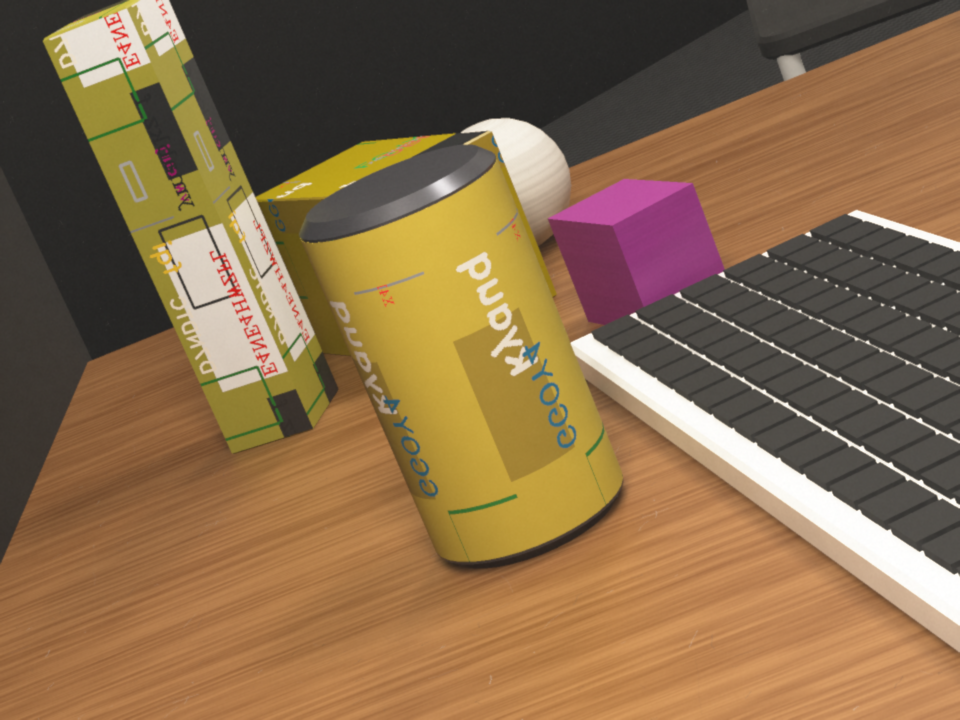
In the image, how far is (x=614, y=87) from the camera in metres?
5.06

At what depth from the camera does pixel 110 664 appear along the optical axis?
695 millimetres

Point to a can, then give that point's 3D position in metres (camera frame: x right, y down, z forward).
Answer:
(464, 356), at (-0.005, -0.001, 0.615)

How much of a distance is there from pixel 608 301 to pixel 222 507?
17.5 cm

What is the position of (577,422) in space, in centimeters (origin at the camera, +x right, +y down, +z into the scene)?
(3.0, 2.0, 63.7)

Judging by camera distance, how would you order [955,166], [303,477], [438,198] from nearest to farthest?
1. [438,198]
2. [303,477]
3. [955,166]

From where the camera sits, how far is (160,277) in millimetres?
845

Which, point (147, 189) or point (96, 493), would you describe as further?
point (96, 493)

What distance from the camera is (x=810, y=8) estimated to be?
100.21 inches

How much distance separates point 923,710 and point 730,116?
2.193ft

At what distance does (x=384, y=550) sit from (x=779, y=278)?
180 mm

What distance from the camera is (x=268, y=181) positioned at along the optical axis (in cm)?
448.4

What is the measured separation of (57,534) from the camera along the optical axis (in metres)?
0.86

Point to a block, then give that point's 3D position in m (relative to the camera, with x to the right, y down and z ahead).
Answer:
(635, 246), at (0.060, -0.044, 0.792)

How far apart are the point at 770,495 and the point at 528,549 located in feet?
0.28

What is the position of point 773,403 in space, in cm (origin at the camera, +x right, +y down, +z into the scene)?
(9.1, 1.4, 63.5)

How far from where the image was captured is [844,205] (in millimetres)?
865

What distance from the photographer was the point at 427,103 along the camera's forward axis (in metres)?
4.74

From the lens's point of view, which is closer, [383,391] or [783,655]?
[783,655]
